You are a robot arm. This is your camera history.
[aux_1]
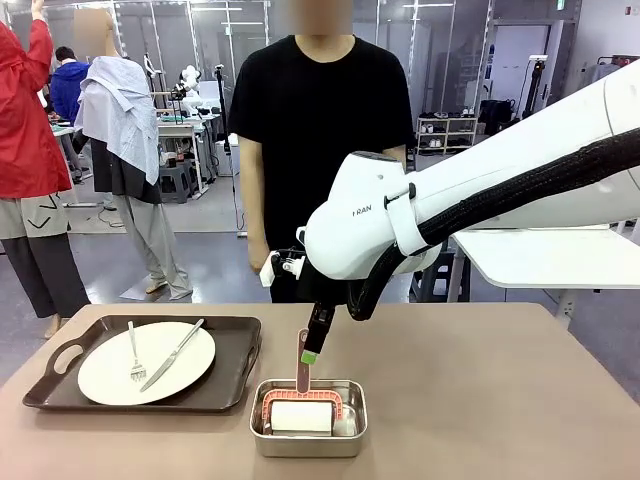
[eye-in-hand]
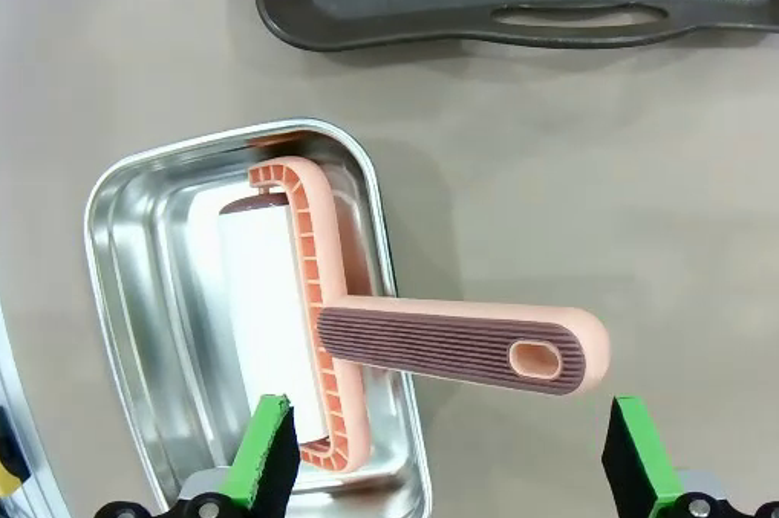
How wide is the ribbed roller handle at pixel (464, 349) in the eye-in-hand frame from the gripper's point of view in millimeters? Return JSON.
{"answer_mm": 24}
